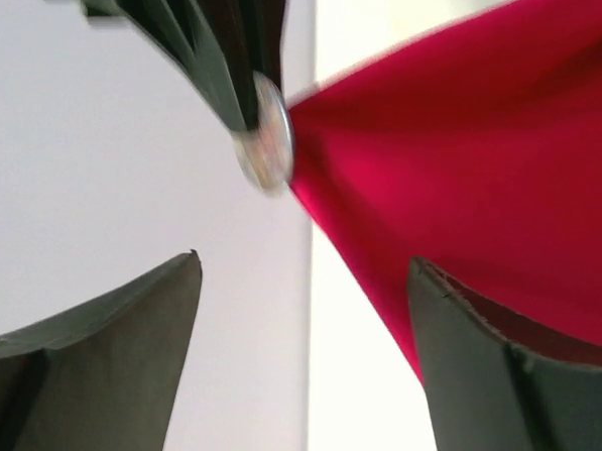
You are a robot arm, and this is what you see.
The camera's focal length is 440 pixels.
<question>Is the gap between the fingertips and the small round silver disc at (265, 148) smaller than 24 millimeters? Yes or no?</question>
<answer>no</answer>
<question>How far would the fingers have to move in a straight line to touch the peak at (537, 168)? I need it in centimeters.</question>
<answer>10 centimeters</answer>
